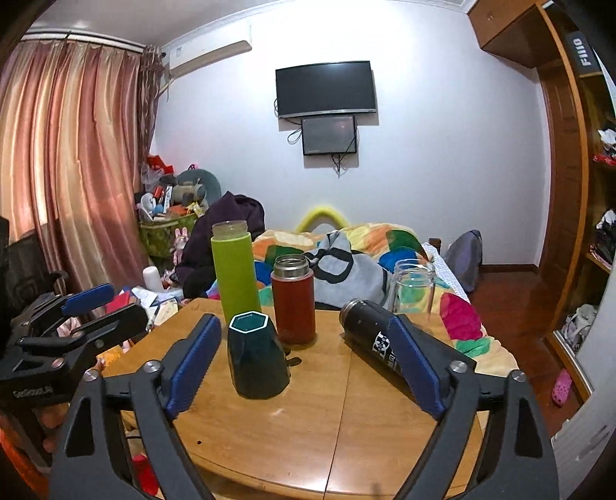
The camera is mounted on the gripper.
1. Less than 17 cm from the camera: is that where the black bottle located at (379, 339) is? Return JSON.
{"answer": false}
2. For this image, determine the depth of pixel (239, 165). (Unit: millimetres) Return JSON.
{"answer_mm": 1862}
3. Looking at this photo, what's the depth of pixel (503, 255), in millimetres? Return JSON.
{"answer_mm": 1593}
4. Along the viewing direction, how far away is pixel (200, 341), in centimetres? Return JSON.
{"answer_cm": 9.0}
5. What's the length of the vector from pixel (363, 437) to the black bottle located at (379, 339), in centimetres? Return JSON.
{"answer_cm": 12.4}
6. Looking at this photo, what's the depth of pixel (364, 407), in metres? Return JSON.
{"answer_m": 0.221}
